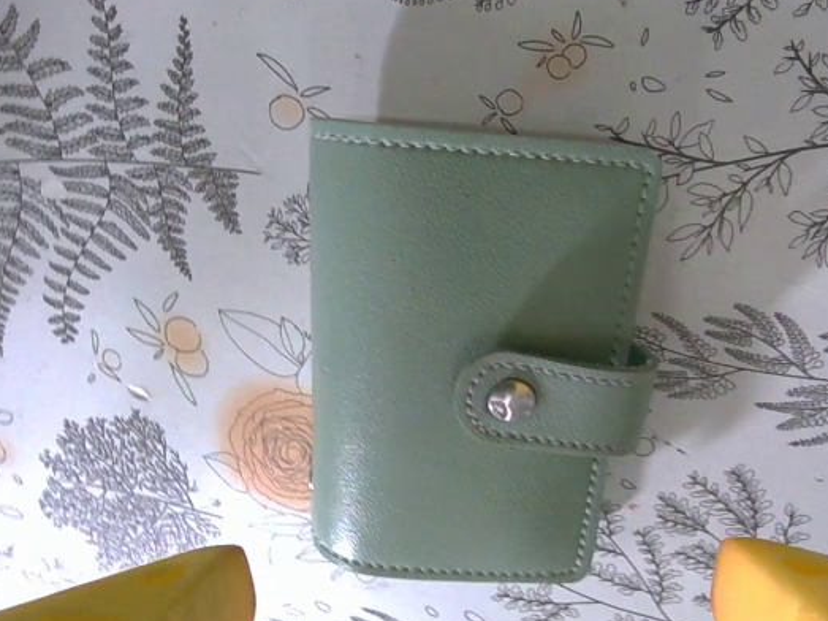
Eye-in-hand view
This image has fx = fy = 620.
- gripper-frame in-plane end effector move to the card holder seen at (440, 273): 8 mm to the left, 30 mm up
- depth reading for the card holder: 128 mm
